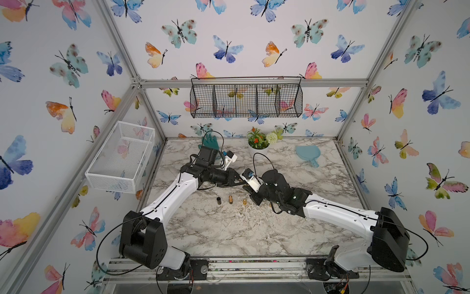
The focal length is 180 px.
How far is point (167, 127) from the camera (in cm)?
119.7
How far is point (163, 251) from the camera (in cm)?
46.5
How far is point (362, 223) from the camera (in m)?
0.45
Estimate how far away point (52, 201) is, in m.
0.52
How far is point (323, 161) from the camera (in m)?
1.11
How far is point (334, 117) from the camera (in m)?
1.16
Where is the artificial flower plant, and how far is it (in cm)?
(256, 139), 100.3 cm
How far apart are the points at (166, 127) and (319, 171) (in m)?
0.99
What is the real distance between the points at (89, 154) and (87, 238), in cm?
30.7
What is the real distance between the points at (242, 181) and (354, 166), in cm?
79.0
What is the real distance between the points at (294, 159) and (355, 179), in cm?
36.9
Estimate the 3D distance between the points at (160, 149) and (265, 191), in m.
0.87
